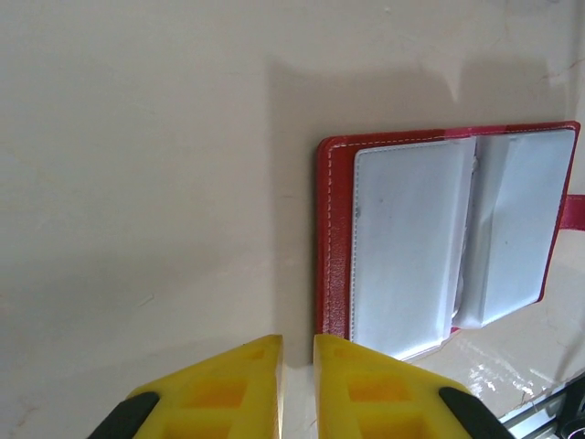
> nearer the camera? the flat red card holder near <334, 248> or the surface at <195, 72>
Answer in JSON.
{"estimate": "surface at <195, 72>"}
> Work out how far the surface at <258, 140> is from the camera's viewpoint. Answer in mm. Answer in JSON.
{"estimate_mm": 109}
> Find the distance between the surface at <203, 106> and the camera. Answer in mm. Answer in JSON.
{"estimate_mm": 99}
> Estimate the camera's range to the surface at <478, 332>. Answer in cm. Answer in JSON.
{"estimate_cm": 20.0}
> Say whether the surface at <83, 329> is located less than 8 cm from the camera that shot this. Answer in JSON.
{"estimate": false}
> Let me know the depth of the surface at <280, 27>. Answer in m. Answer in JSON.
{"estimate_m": 0.103}
